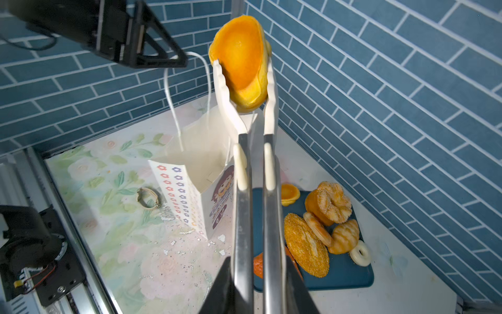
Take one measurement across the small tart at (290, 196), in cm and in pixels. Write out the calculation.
Physical size ≈ 6.1 cm
Opposite edges: (290, 184), (290, 204)
Apparent size = 204 - 184 = 20 px
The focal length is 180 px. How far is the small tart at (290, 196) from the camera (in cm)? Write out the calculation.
Depth = focal length · physical size / apparent size = 180 · 6.1 / 20 = 54.9 cm
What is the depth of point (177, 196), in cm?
36.4
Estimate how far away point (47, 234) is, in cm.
38.5
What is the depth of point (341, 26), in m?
0.48
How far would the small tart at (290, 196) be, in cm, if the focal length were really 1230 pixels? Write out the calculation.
Depth = focal length · physical size / apparent size = 1230 · 6.1 / 20 = 375.1 cm
